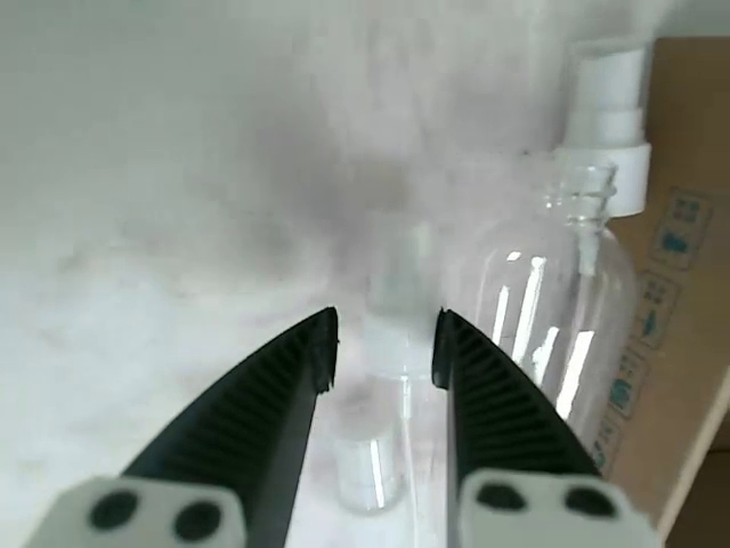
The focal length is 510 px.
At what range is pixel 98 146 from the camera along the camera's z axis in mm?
133

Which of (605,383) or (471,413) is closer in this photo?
(471,413)

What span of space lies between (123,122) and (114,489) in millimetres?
94

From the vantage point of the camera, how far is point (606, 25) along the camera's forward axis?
6.25 inches

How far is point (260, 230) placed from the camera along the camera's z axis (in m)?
0.15

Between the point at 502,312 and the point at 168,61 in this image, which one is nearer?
the point at 168,61

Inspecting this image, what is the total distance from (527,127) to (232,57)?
0.303 ft

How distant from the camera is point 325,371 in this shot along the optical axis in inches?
5.19

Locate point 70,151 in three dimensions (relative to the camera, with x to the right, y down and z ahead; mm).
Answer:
(-77, -31, 131)

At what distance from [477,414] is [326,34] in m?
0.10

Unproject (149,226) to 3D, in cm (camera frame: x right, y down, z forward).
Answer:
(-6.2, -1.3, 14.4)

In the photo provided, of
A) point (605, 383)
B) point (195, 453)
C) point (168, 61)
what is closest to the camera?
point (195, 453)

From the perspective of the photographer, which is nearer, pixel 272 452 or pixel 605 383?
pixel 272 452

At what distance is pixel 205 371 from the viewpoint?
0.546 ft

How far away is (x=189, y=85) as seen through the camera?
13.3 centimetres

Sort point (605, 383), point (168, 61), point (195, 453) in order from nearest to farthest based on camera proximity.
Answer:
point (195, 453)
point (168, 61)
point (605, 383)

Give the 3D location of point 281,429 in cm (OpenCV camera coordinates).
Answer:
(-1.8, 3.0, 9.9)

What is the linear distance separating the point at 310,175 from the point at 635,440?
13.8 centimetres

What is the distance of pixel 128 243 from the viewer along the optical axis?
144mm

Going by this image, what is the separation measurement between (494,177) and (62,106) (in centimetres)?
12.4

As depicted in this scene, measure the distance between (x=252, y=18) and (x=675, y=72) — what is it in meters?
0.12

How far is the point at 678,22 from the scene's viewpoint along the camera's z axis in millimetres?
164

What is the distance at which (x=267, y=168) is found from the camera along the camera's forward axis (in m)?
0.15
